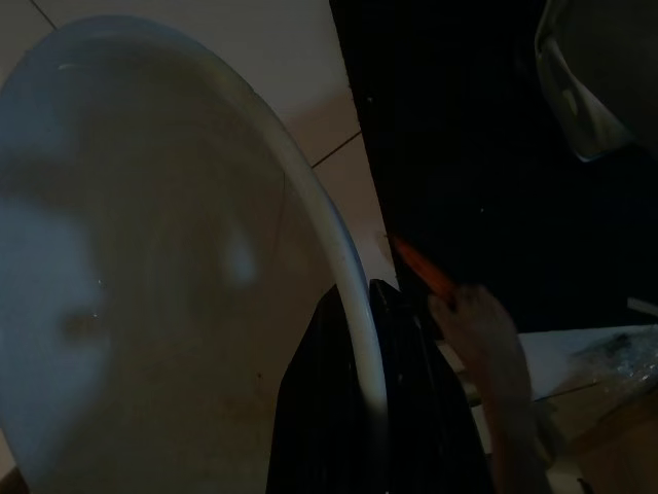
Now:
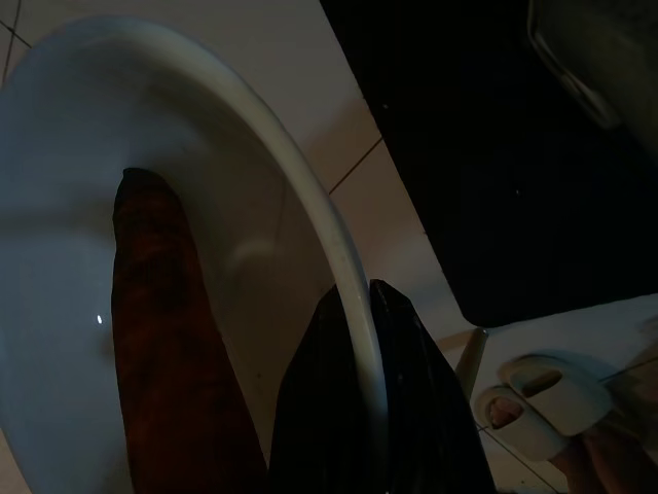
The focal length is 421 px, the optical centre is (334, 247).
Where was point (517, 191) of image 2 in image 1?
[483, 209]
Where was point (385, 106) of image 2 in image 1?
[369, 99]
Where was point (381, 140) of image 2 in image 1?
[360, 134]
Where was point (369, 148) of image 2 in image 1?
[346, 139]
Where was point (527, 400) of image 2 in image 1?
hidden
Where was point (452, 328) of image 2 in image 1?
hidden
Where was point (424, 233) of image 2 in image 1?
[385, 235]
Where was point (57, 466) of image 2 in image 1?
out of view
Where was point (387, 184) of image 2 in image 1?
[357, 179]
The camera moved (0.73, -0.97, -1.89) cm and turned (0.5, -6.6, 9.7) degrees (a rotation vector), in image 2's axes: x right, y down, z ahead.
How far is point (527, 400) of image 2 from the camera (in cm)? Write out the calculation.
Same point in image 1: hidden, so can't triangulate
Estimated depth ≈ 67.7 cm
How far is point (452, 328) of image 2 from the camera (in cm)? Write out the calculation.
Same point in image 1: hidden, so can't triangulate
Estimated depth ≈ 68.0 cm
